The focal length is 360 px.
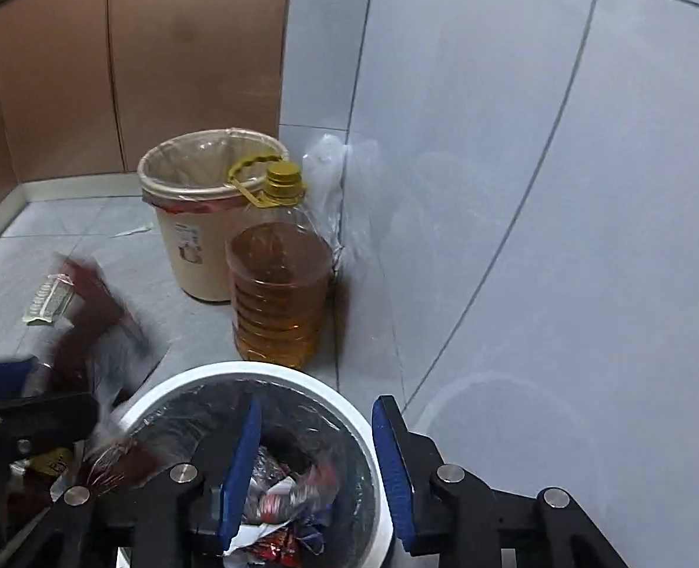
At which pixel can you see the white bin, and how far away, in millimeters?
(380, 545), 222 millimeters

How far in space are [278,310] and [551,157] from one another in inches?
16.81

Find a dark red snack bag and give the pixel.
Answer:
(95, 316)

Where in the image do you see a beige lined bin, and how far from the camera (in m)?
(202, 217), 0.523 m

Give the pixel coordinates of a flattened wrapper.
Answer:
(46, 298)

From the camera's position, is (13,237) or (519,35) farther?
(13,237)

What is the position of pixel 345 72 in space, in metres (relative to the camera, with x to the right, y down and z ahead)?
(0.002, -0.406, 0.609)

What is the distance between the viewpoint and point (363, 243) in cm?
49.8

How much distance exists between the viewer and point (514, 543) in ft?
0.20

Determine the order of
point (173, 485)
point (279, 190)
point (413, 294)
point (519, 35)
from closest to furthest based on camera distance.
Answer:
point (173, 485)
point (519, 35)
point (413, 294)
point (279, 190)

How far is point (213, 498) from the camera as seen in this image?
0.06 m

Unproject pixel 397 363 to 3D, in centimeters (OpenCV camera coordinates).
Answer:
(4.3, 6.9, 31.1)

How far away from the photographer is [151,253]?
2.513 feet

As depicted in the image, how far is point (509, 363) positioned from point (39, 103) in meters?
1.19

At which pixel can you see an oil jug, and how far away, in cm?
(278, 294), 48.0 cm

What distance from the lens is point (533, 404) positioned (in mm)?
129

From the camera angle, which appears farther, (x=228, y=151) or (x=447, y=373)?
(x=228, y=151)

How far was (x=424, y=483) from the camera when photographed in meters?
0.07

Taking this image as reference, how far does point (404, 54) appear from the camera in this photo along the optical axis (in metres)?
0.33

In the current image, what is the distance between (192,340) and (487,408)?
585 mm

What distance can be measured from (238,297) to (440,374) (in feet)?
1.18

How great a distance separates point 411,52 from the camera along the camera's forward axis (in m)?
0.30
